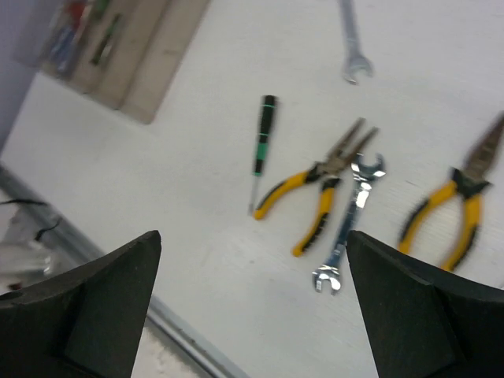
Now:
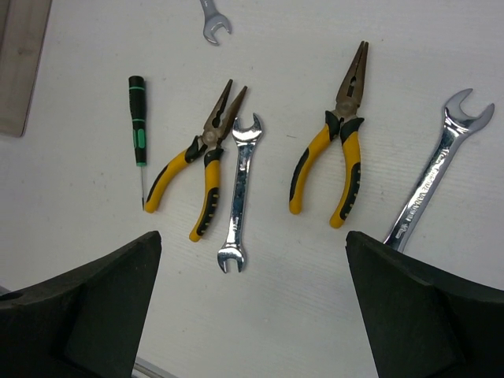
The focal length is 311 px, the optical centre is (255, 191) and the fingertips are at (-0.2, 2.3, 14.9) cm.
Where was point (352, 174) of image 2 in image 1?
[468, 232]
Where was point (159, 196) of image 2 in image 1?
[269, 207]
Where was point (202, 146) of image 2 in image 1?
[321, 172]
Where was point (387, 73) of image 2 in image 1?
out of view
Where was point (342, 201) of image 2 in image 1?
[453, 255]
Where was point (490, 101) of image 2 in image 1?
out of view
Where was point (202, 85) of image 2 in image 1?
[331, 117]
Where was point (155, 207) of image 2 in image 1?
[262, 216]
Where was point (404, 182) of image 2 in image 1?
out of view
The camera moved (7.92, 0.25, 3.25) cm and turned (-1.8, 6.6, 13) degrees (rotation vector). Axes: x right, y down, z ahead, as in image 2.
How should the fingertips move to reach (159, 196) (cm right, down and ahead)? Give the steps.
Match in image 1: (269, 207)
Lens distortion: small
With the camera's turn undone = (269, 207) rotated by (1.8, -6.6, -13) degrees = (236, 198)
Parallax in x = 236 − 159 = 77 px
Pixels from centre = 236 − 255 = -19 px
Depth = (focal length × move right − pixels from centre × move ahead) ÷ parallax = (311 × 7.92 − (-19) × 3.25) ÷ 77 = (2463.12 − (-61.75)) ÷ 77 = 2524.87 ÷ 77 = 32.8 cm
Right of the camera = (x − centre x) × depth ÷ focal length = (159 − 255) × 32.8 ÷ 311 = -10.1 cm
Down from the camera = (y − centre y) × depth ÷ focal length = (196 − 191) × 32.8 ÷ 311 = 0.5 cm
Offset = (right, down, depth) − fingertips = (-10.1, 0.5, 32.8) − (-0.2, 2.3, 14.9) = (-9.9, -1.8, 17.9) cm
Between the fingers? no
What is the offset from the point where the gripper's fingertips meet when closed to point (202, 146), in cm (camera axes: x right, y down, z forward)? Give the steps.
Match in image 1: (321, 172)
Lens distortion: small
With the camera's turn undone = (321, 172) rotated by (1.8, -6.6, -13) degrees = (278, 152)
Parallax in x = 278 − 202 = 76 px
Pixels from centre = 278 − 255 = 23 px
Depth = (focal length × move right − pixels from centre × move ahead) ÷ parallax = (311 × 7.92 − 23 × 3.25) ÷ 76 = (2463.12 − 74.75) ÷ 76 = 2388.37 ÷ 76 = 31.4 cm
Right of the camera = (x − centre x) × depth ÷ focal length = (202 − 255) × 31.4 ÷ 311 = -5.4 cm
Down from the camera = (y − centre y) × depth ÷ focal length = (146 − 191) × 31.4 ÷ 311 = -4.5 cm
Offset = (right, down, depth) − fingertips = (-5.4, -4.5, 31.4) − (-0.2, 2.3, 14.9) = (-5.2, -6.8, 16.5) cm
Between the fingers? no
